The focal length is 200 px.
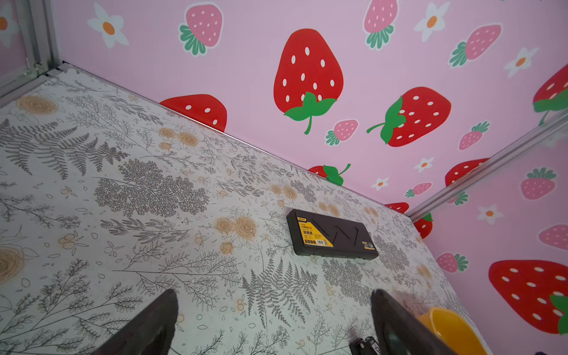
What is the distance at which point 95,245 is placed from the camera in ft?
0.784

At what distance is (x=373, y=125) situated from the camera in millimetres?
569

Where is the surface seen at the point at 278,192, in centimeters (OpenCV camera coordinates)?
(0.6, 1.6, 47.8)

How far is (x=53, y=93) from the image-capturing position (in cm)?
33.1

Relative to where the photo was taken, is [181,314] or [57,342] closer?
[57,342]

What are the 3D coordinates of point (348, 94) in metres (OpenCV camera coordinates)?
(0.184, -0.216, 0.503)

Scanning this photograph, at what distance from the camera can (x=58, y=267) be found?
0.694 ft

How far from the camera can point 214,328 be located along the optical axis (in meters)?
0.250

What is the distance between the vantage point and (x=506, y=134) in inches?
24.59

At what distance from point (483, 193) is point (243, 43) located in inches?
35.51

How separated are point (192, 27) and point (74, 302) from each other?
44.3 centimetres

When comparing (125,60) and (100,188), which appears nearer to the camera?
(100,188)

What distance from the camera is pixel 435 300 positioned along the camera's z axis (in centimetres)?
55.1

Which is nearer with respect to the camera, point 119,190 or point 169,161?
point 119,190

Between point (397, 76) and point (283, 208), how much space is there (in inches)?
16.17

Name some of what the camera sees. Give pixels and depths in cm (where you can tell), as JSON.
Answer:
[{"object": "yellow label", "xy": [311, 234], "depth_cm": 40.8}, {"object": "stapler", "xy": [365, 344]}]

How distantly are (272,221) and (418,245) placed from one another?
24.01 inches

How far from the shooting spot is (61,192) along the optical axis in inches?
9.97
